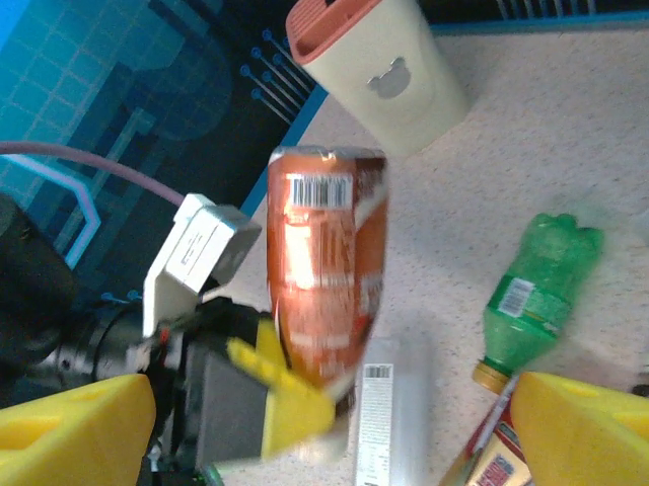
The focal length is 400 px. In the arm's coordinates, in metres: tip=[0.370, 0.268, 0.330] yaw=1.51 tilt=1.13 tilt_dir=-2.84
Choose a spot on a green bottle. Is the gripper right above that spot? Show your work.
Green bottle: pixel (528, 309)
Where the gripper would land: (574, 460)
Error right in the picture ≈ 0.008 m, after correcting for the viewing angle (in raw pixels, the point is left of the landing spot)
Error up in the picture ≈ 0.103 m
Picture right, in the arm's axes = (cos(yaw), sin(yaw)) = (cos(1.51), sin(1.51)) = (0.061, 0.998)
Picture up, in the arm's axes = (-sin(yaw), cos(yaw)) = (-0.998, 0.061)
Move = error right × picture right + error up × picture up = 0.008 × (0.061, 0.998) + 0.103 × (-0.998, 0.061) = (-0.102, 0.014) m
Goal = tip + move = (0.370, 0.268) + (-0.102, 0.014) = (0.268, 0.282) m
Distance to move = √((-0.102)² + 0.014²) = 0.103 m
Lined up (within 0.02 m)? 0.103 ≥ 0.02, so no
